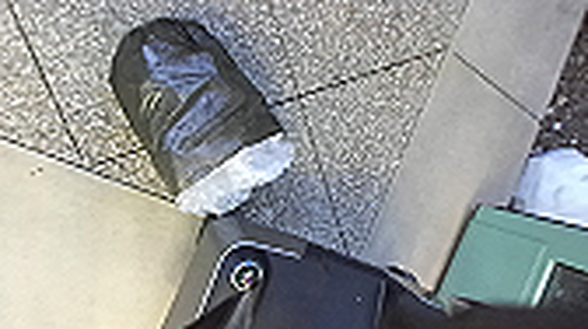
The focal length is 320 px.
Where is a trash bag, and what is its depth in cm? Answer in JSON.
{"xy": [204, 124], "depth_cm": 60.1}
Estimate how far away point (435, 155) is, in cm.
107.6
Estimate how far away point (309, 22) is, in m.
0.86
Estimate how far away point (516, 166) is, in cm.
123.7
